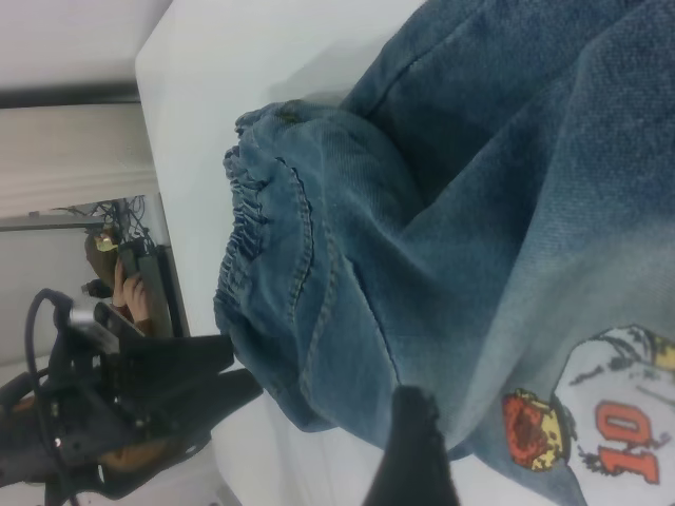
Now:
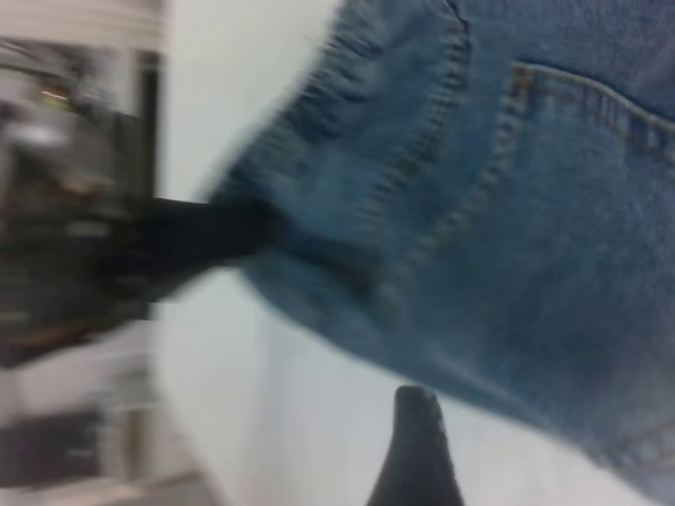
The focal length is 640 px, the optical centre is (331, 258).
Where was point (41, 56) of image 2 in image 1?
[89, 210]
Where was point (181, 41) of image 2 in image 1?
[168, 186]
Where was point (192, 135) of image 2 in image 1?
[189, 258]
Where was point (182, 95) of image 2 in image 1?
[177, 227]
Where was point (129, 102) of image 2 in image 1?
[163, 235]
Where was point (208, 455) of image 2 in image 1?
out of view
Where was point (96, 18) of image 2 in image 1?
[107, 180]
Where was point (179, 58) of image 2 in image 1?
[169, 199]
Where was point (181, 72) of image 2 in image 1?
[173, 210]
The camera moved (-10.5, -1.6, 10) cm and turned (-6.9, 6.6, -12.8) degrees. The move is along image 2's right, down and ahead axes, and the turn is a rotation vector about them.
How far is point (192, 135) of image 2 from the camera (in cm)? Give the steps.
Match in image 1: (189, 258)
Lens distortion: small
With the camera's turn undone = (189, 258) rotated by (6.9, -6.6, 12.8) degrees = (120, 138)
Disparity in x = 120 - 192 = -72 px
Pixels from centre = 120 - 331 = -211 px
Depth = (focal length × move right - pixels from centre × move ahead) / disparity = (640 × (-10.5) - (-211) × 10) / (-72) = (-6720 - (-2110)) / (-72) = -4610 / (-72) = 64.0 cm
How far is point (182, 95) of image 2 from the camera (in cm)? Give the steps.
Match in image 1: (177, 227)
Lens distortion: small
With the camera's turn undone = (177, 227) rotated by (6.9, -6.6, 12.8) degrees = (114, 103)
Disparity in x = 114 - 182 = -68 px
Pixels from centre = 114 - 331 = -217 px
Depth = (focal length × move right - pixels from centre × move ahead) / disparity = (640 × (-10.5) - (-217) × 10) / (-68) = (-6720 - (-2170)) / (-68) = -4550 / (-68) = 66.9 cm
